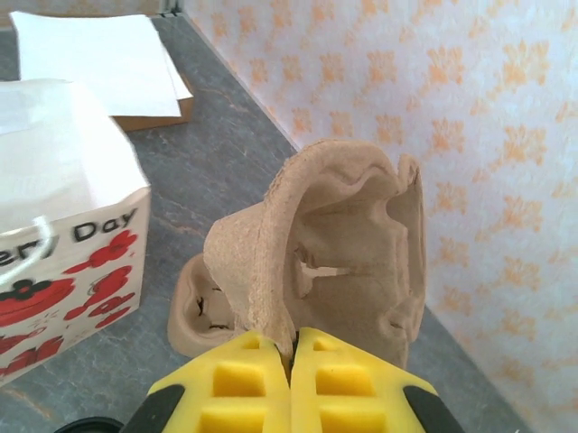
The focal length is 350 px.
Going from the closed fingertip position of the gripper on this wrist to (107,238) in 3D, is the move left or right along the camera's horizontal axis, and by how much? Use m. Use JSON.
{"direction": "left", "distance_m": 0.129}

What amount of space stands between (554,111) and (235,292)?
45.7cm

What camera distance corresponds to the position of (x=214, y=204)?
1.830 feet

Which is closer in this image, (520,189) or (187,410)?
(187,410)

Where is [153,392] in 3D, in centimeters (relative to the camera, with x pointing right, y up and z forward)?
(-2.4, -3.1, 6.1)

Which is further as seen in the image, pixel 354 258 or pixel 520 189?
pixel 520 189

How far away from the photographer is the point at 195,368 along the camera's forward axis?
2.73 inches

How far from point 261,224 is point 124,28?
2.188 feet

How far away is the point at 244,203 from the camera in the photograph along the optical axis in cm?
58.1

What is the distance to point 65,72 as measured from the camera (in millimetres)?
507

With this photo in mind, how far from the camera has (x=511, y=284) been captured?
1.706 feet

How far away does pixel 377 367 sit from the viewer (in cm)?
6.9

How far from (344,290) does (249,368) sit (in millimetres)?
74

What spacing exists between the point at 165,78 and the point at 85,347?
0.414m

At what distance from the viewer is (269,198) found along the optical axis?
0.272 ft

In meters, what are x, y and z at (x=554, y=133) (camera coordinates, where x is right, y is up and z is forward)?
(0.306, 0.095, 0.410)

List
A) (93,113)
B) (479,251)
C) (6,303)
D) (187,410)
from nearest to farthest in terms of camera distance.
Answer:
(187,410)
(6,303)
(93,113)
(479,251)

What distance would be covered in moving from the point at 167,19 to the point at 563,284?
85.8 centimetres

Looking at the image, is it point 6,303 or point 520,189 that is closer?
point 6,303

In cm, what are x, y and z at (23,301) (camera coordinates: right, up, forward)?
(-18.5, -6.1, 24.1)

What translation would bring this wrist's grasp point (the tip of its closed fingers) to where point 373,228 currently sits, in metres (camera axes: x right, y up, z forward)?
(0.030, 0.029, 0.040)

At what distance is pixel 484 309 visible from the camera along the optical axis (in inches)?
22.37

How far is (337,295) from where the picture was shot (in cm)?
13.8

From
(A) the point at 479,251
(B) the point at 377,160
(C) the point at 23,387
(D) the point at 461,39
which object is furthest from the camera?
(A) the point at 479,251

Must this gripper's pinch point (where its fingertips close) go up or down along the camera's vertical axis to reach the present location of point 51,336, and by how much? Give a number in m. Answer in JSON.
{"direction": "down", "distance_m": 0.079}

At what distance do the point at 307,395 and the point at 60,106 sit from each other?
0.979 feet

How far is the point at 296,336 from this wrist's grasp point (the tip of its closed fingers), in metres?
0.011
